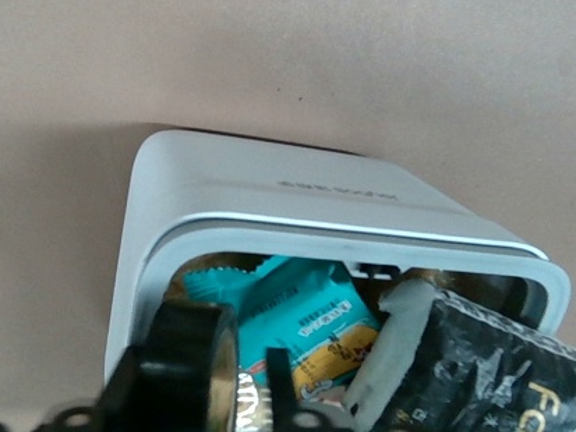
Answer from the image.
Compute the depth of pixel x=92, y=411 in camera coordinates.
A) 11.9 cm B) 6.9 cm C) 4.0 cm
A
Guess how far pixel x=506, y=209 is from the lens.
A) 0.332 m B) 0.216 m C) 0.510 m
A
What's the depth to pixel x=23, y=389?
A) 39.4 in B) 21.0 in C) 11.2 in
C
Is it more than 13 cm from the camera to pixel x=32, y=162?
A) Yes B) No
A
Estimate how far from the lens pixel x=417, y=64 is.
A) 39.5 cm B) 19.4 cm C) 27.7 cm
C
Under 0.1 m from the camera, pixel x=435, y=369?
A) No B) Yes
A
